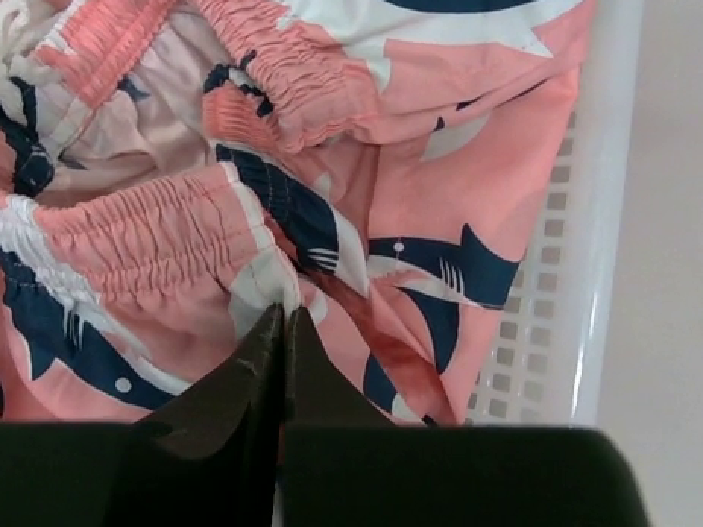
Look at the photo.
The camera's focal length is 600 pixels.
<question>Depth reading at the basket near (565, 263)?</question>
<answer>Approximately 25 cm</answer>
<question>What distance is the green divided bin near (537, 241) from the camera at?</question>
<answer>Not found</answer>
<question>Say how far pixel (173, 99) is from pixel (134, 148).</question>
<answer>Approximately 2 cm</answer>
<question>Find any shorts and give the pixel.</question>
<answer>(146, 231)</answer>
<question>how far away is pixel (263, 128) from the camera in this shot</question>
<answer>Approximately 19 cm</answer>
